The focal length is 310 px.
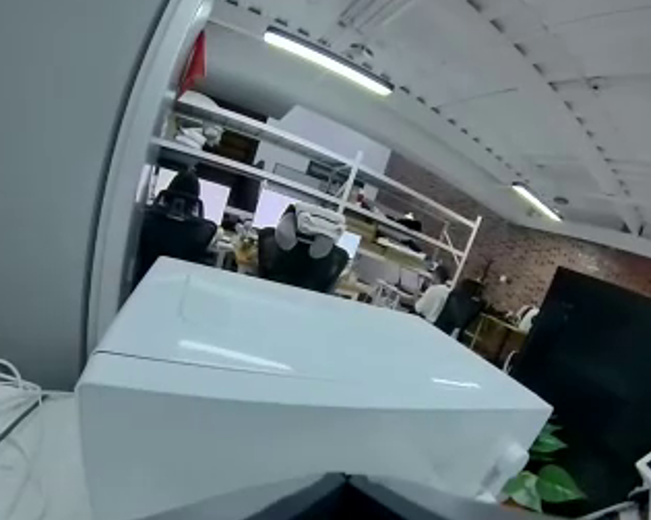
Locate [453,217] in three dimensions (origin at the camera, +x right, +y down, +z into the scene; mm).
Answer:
(1554, -556, 3710)

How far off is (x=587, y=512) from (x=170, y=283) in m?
0.749

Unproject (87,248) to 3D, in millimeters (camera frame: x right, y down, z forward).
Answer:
(-377, -33, 440)

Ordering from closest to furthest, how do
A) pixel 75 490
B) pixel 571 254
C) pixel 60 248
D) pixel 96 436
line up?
pixel 96 436
pixel 75 490
pixel 60 248
pixel 571 254

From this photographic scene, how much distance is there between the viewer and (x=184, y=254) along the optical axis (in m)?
1.795

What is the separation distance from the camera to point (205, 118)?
2.990m

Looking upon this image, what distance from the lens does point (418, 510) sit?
0.062 m

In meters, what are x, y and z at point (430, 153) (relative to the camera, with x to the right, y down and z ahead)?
(1.321, -1.393, 3.901)

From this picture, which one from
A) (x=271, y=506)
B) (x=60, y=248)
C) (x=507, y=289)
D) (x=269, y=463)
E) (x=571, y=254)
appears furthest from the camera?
(x=507, y=289)

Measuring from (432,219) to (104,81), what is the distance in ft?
14.135

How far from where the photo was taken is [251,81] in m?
3.265

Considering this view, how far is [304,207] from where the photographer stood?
160.2 cm

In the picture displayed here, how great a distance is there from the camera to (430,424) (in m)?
0.211

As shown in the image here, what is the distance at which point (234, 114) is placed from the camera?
2791 millimetres

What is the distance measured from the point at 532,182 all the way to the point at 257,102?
3740 mm

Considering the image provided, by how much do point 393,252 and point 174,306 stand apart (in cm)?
327.5

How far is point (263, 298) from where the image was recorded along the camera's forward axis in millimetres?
347

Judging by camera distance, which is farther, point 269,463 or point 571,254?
point 571,254

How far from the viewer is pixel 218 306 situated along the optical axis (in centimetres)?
27.7

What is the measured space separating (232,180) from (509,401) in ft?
11.925

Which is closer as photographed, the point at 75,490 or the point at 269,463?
the point at 269,463

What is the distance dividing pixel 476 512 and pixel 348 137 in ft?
14.623

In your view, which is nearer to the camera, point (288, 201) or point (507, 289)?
point (288, 201)
